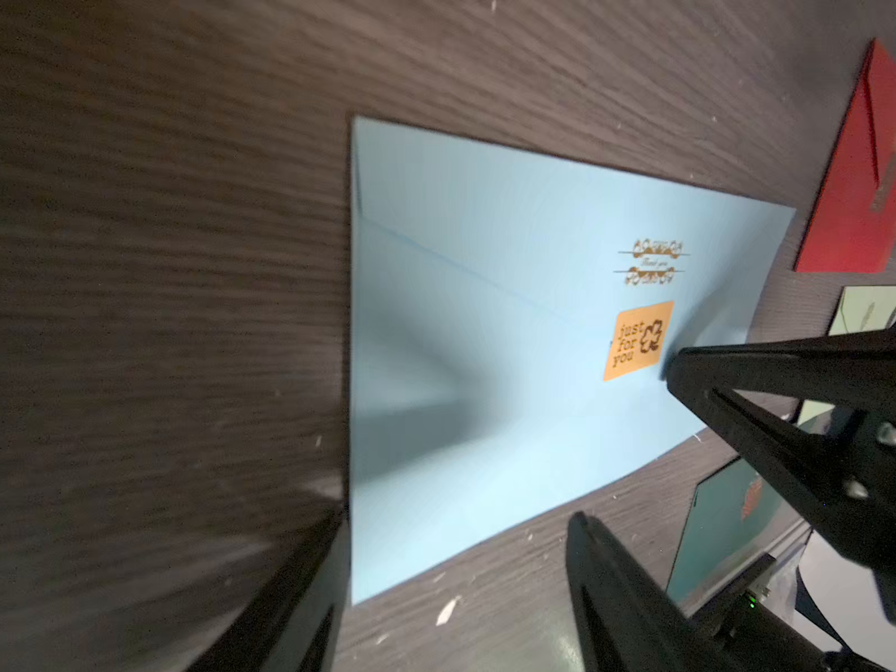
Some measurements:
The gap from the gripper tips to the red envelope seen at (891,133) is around 351 millimetres.
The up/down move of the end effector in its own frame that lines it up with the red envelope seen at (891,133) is 83 millimetres up.
